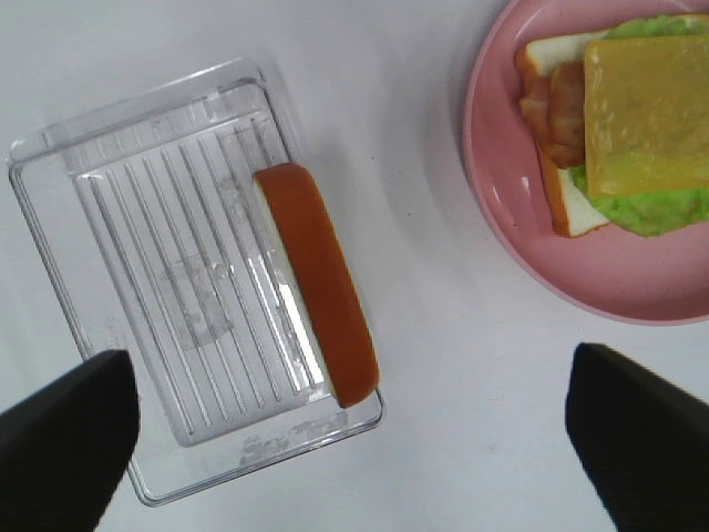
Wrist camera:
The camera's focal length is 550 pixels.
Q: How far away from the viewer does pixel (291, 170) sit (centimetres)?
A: 20.2 cm
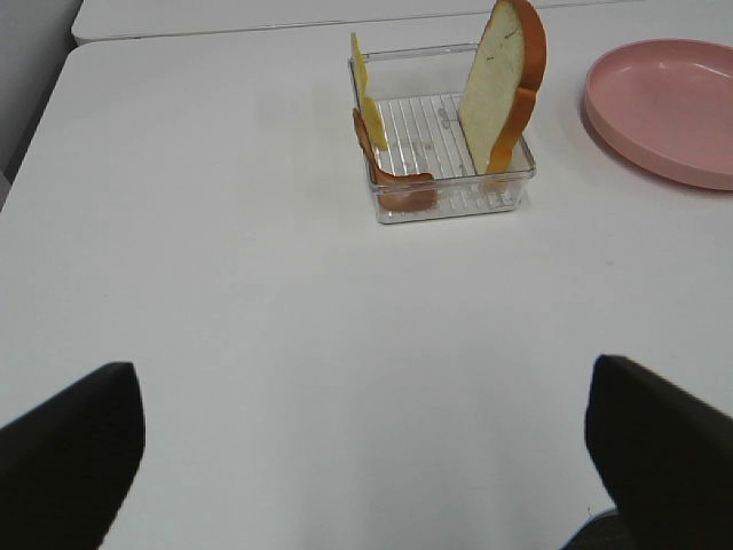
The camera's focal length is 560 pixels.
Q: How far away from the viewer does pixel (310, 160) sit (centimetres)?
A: 53.5 cm
